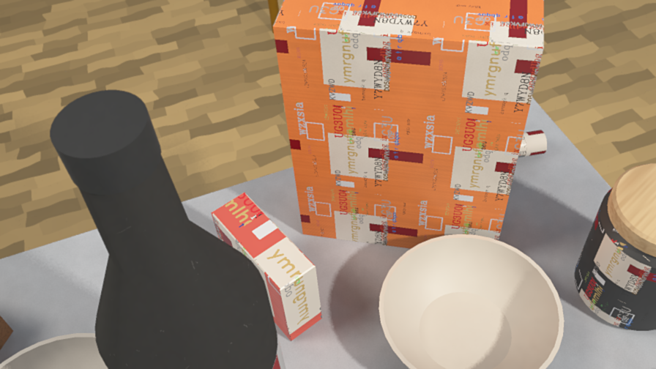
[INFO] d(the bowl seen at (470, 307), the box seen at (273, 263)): 153 mm
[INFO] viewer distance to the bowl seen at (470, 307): 492 mm
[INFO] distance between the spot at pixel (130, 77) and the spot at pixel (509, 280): 1559 mm
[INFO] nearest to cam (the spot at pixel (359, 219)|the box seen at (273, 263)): the box seen at (273, 263)
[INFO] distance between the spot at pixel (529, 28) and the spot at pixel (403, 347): 223 mm
